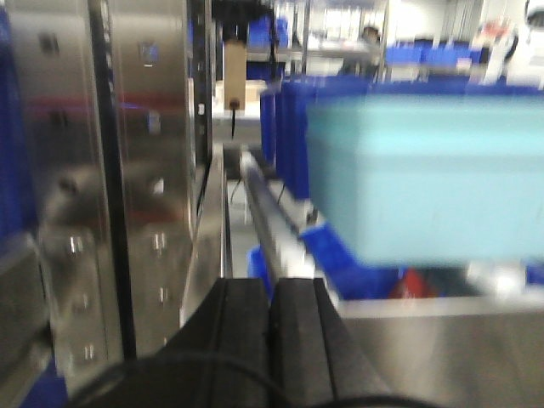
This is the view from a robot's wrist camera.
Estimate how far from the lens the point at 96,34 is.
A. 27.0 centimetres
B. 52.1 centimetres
A.
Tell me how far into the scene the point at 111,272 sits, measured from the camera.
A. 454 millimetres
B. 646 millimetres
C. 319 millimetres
C.
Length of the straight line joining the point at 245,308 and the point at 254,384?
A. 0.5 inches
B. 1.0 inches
B.
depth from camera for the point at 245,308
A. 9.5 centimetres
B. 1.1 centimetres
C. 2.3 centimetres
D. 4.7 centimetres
A.
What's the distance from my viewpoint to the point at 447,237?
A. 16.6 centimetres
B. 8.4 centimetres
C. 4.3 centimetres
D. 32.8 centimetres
D.
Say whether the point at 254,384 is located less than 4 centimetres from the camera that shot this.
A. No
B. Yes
A.
